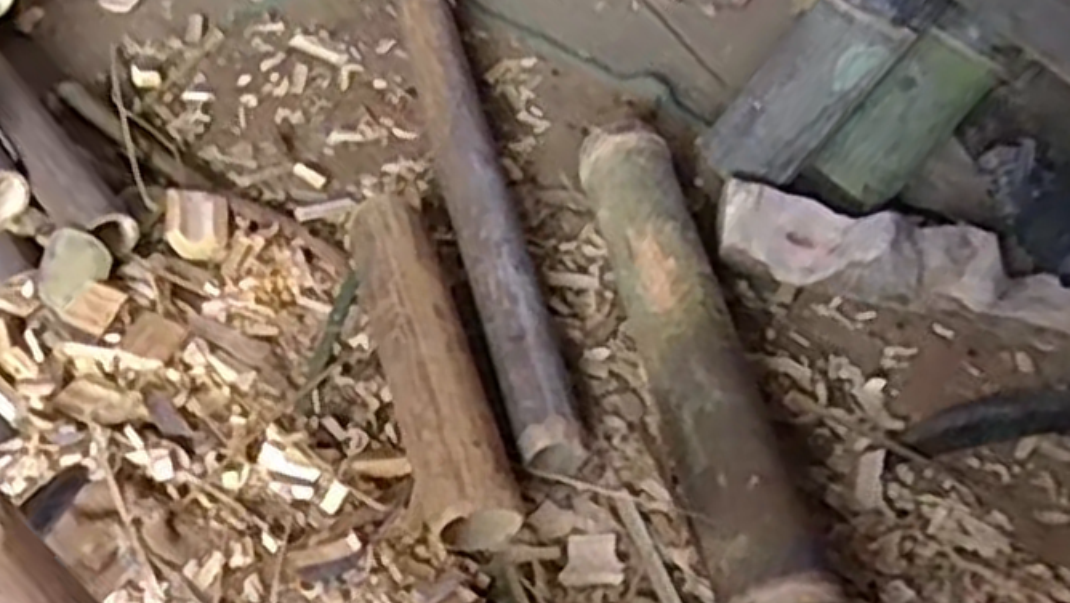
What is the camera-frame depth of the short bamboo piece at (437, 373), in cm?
74.9
